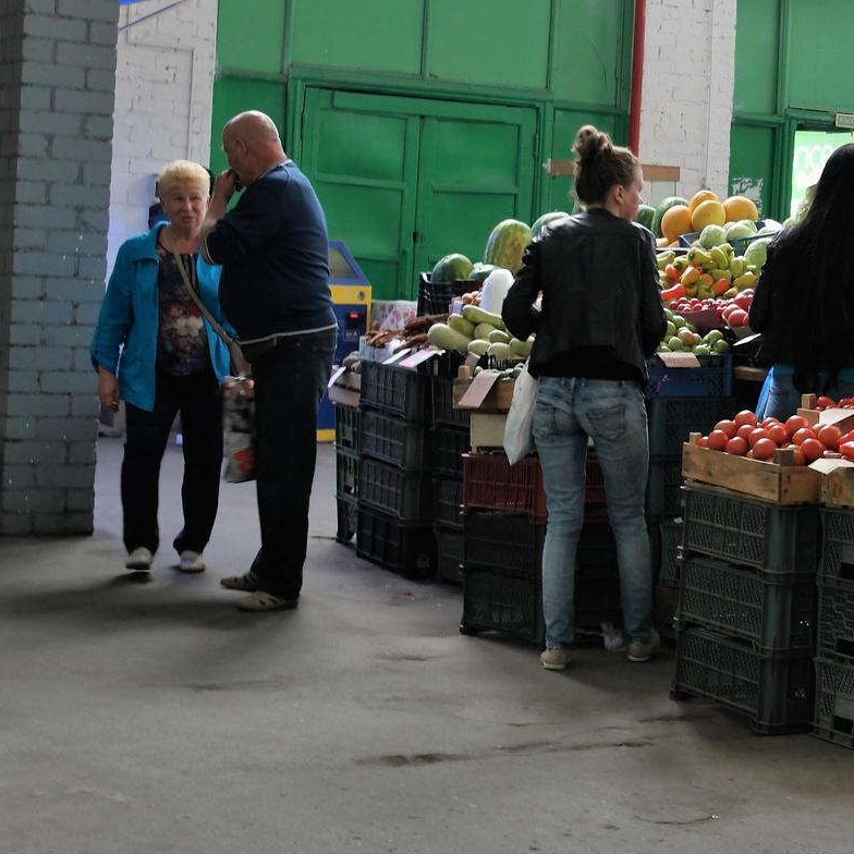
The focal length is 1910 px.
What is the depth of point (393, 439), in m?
8.633
